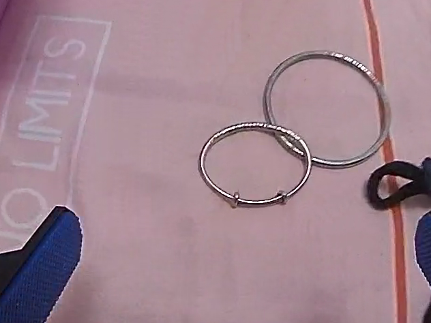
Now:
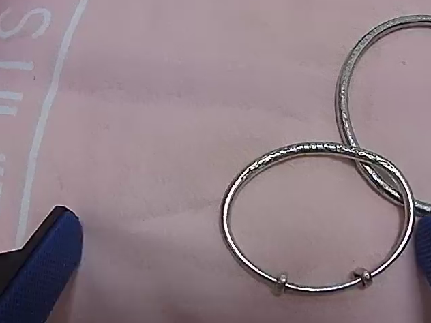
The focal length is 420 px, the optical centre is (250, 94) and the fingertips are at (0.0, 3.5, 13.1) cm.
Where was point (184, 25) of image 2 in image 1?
[172, 55]
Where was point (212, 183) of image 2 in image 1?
[193, 145]
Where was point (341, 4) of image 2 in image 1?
[268, 44]
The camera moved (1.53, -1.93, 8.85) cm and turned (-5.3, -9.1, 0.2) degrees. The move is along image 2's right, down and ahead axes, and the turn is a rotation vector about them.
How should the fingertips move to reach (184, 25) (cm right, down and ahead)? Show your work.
Same point in image 1: (172, 55)
Lens distortion: small
Corrected for the turn = (172, 55) rotated by (5.3, 9.1, -0.2) degrees = (239, 16)
Disparity in x = 239 − 184 = 55 px
Pixels from centre = 239 − 250 = -11 px
Depth = (focal length × move right − pixels from centre × move ahead) / disparity = (420 × 1.53 − (-11) × 8.85) / 55 = (642.6 − (-97.35)) / 55 = 739.95 / 55 = 13.5 cm
Right of the camera = (x − centre x) × depth / focal length = (184 − 250) × 13.5 / 420 = -2.1 cm
Down from the camera = (y − centre y) × depth / focal length = (25 − 94) × 13.5 / 420 = -2.2 cm
Offset = (right, down, depth) − fingertips = (-2.1, -2.2, 13.5) − (0.0, 3.5, 13.1) = (-2.1, -5.7, 0.4) cm
Is that point where the fingertips would close? no
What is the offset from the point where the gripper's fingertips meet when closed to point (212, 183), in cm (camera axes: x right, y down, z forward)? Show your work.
Same point in image 1: (193, 145)
Lens distortion: small
Corrected for the turn = (193, 145) rotated by (5.3, 9.1, -0.2) degrees = (260, 106)
Disparity in y = 106 − 183 = -77 px
Pixels from centre = 106 − 94 = 12 px
Depth = (focal length × move down − pixels from centre × move ahead) / disparity = (420 × (-1.93) − 12 × 8.85) / (-77) = (-810.6 − 106.2) / (-77) = -916.8 / (-77) = 11.9 cm
Right of the camera = (x − centre x) × depth / focal length = (212 − 250) × 11.9 / 420 = -1.1 cm
Down from the camera = (y − centre y) × depth / focal length = (183 − 94) × 11.9 / 420 = 2.5 cm
Offset = (right, down, depth) − fingertips = (-1.1, 2.5, 11.9) − (0.0, 3.5, 13.1) = (-1.1, -1.0, -1.2) cm
Is that point where the fingertips would close? maybe
